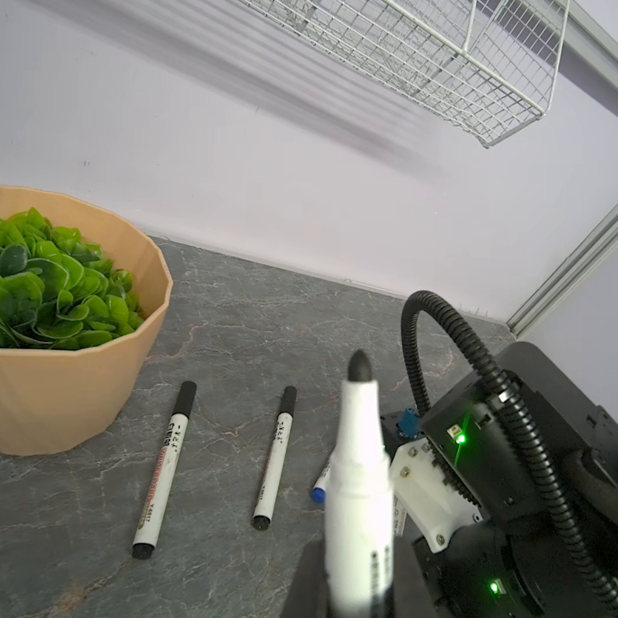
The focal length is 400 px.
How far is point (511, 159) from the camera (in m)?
0.583
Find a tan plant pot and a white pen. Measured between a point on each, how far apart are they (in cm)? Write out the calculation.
Tan plant pot: at (30, 400), depth ≈ 21.5 cm
White pen: at (150, 520), depth ≈ 26.8 cm
Offset across the image ≈ 9.2 cm
Depth offset = 26.8 - 21.5 = 5.3 cm
Straight-line distance = √(offset across the image² + depth offset²) = √(9.2² + 5.3²) = 10.6 cm
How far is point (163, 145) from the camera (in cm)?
44.3
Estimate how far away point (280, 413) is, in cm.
38.5
